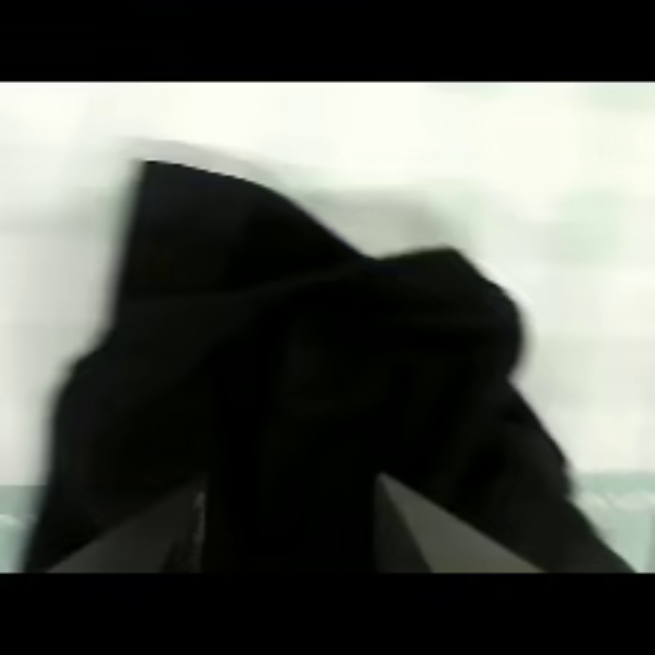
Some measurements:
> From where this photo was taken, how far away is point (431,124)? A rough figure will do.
About 34 cm.
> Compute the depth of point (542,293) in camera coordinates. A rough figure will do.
It's roughly 37 cm from the lens.
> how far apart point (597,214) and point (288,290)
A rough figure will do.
Estimated: 19 cm.
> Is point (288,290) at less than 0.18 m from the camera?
Nope.
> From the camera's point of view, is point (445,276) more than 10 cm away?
Yep.
